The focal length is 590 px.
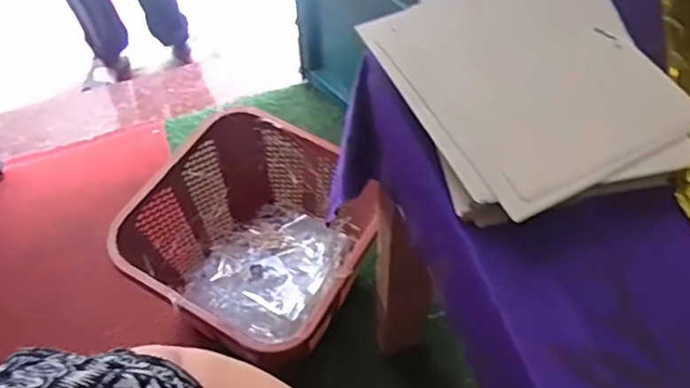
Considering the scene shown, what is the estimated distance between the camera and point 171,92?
170.1 cm

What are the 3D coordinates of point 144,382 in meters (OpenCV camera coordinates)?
(-0.106, 0.100, 0.307)

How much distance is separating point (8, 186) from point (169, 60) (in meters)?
0.76

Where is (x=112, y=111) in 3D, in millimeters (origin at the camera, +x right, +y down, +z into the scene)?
(-680, -240, 1699)

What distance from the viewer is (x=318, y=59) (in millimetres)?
1575

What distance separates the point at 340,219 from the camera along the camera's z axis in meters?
1.24

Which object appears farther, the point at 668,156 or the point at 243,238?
the point at 243,238

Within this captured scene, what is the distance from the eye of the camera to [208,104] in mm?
1752

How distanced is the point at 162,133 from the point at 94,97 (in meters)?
0.25

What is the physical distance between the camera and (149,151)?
63.27 inches

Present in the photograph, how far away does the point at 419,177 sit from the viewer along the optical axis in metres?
0.50

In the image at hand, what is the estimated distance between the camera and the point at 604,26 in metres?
0.51

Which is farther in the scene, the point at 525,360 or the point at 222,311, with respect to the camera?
the point at 222,311

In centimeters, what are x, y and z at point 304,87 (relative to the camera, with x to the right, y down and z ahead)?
(-11.3, -29.6, 163.2)

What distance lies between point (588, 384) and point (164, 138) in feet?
4.58

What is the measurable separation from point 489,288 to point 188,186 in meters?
0.87

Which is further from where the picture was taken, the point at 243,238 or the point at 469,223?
the point at 243,238

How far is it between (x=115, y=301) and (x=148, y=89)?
0.66 metres

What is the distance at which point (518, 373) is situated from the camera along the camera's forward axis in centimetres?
39.8

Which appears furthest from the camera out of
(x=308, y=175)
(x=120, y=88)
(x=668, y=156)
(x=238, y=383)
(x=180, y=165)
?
(x=120, y=88)

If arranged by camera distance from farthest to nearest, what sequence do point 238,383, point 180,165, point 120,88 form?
1. point 120,88
2. point 180,165
3. point 238,383

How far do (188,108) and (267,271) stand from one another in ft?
2.36

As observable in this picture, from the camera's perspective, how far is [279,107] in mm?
1609
